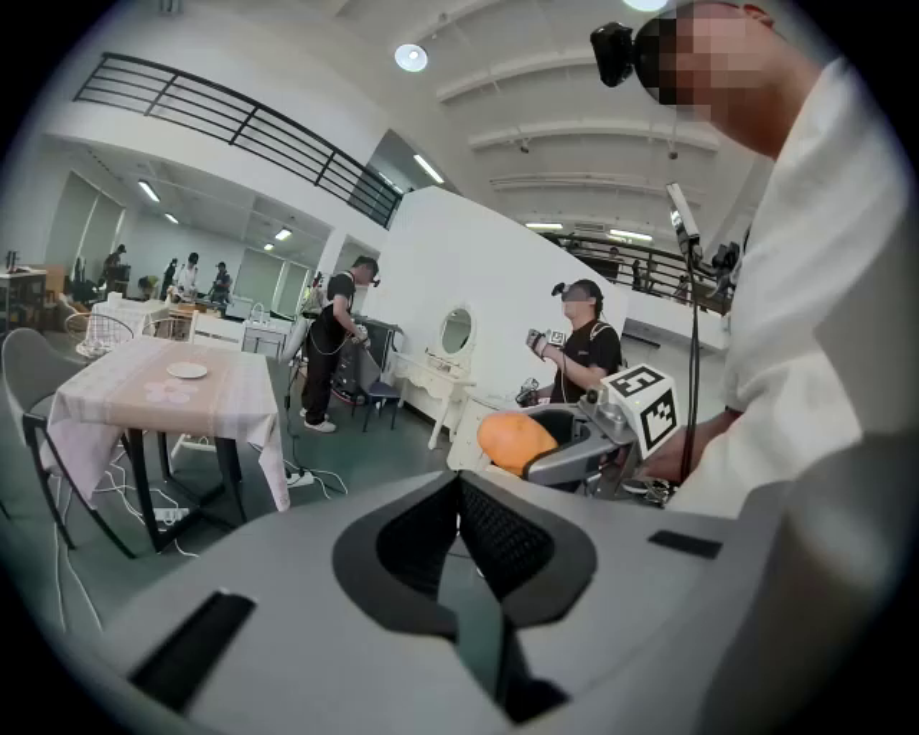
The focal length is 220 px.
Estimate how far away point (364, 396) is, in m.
2.579
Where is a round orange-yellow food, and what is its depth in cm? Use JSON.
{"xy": [511, 439], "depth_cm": 19.6}
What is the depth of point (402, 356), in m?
2.606
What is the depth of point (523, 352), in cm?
229.3
